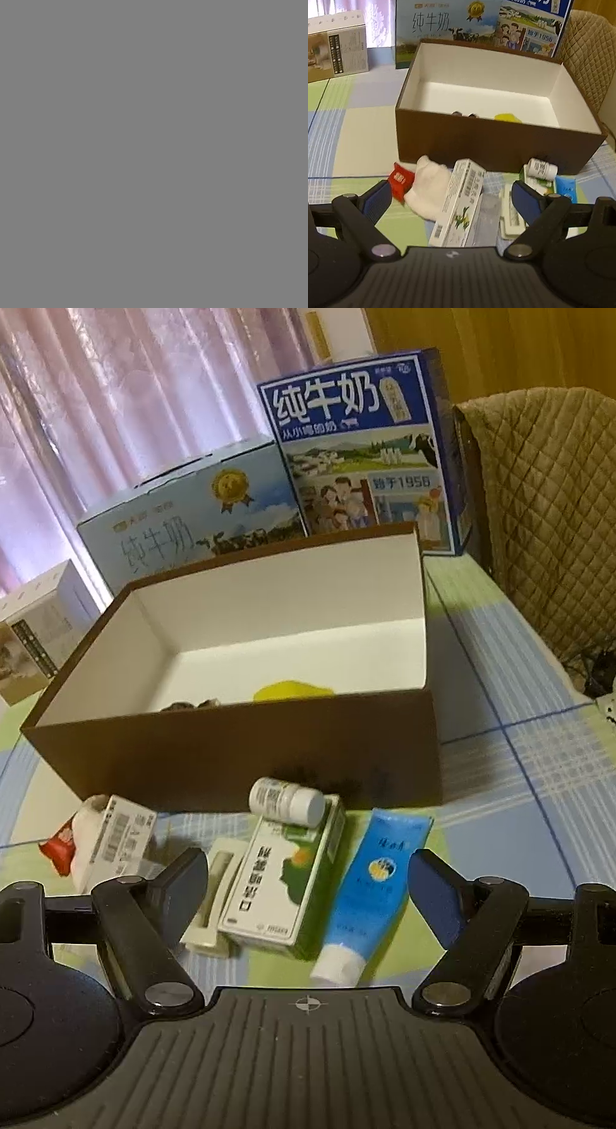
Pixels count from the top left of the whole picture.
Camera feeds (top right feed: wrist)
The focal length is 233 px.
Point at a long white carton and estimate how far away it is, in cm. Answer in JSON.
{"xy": [460, 203], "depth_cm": 28.5}
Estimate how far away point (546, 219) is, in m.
0.076
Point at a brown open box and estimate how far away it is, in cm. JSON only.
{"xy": [489, 144], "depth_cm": 34.0}
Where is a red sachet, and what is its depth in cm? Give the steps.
Position in the image: (400, 179)
Endpoints: (388, 177), (410, 188)
Span in pixels = sqrt((410 - 388)^2 + (188 - 177)^2) = 25 px
Actual span: about 3.7 cm
Depth = focal length * actual span / span in pixels = 233 * 3.7 / 25 = 34.5 cm
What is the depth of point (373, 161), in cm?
37.6
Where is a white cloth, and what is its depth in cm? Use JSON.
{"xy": [429, 189], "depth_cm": 31.5}
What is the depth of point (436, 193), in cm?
31.3
